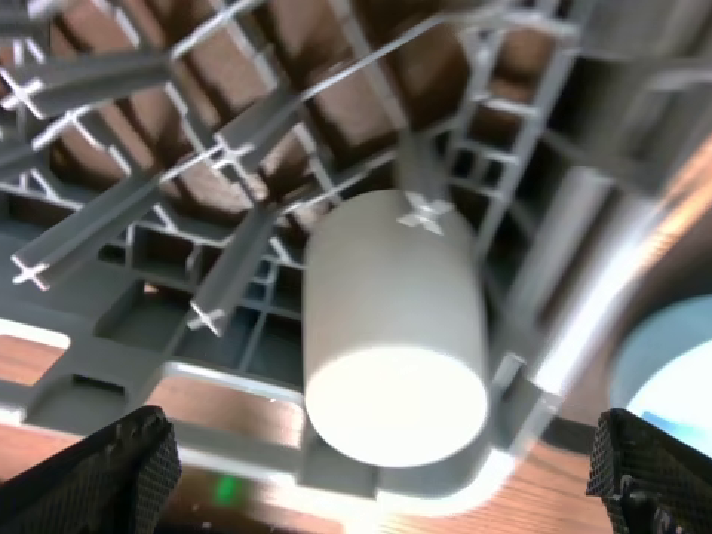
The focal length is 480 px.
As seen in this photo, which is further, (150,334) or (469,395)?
(150,334)

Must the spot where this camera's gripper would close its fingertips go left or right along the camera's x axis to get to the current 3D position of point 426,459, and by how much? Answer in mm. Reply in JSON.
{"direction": "right", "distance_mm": 21}

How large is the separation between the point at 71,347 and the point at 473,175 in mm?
175

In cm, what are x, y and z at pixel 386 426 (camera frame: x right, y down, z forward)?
(1.0, 5.1, 15.3)

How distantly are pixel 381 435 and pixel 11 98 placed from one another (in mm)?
203

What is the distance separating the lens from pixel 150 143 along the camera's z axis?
0.220 m

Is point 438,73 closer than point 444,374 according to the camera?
No

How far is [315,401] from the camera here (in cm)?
15.1

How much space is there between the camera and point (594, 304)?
13.2cm

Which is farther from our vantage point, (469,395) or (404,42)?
(404,42)

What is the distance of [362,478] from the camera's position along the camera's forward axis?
0.590ft

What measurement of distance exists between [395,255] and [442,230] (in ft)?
0.083

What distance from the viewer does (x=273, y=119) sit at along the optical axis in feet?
0.498

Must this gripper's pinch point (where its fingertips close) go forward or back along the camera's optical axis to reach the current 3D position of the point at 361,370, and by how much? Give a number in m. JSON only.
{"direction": "forward", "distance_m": 0.047}

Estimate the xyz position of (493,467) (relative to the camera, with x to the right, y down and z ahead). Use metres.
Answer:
(0.048, 0.070, 0.166)

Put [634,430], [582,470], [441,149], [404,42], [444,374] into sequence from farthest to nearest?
1. [582,470]
2. [441,149]
3. [404,42]
4. [444,374]
5. [634,430]

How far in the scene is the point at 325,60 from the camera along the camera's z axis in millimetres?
195

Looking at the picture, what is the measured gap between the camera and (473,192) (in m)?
0.206

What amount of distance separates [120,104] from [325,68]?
92 millimetres

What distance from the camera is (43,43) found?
19.0 cm

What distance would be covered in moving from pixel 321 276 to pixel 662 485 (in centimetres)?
12.2

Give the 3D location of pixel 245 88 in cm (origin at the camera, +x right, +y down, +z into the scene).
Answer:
(-4.6, -7.5, 20.3)

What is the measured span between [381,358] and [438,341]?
0.017m

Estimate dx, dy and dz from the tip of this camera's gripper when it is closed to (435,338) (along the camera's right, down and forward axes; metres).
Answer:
(0.020, -0.013, 0.046)

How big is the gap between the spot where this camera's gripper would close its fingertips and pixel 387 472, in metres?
0.096

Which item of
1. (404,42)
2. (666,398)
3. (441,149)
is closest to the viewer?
(404,42)

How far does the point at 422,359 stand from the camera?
0.456 ft
